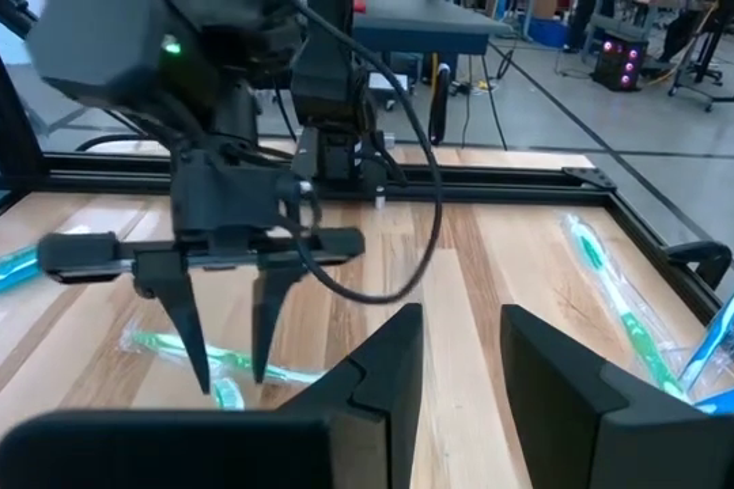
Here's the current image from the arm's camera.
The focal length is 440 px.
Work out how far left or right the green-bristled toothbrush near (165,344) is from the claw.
21.7 cm left
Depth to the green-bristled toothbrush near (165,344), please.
35.3 cm
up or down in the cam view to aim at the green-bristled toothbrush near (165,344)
down
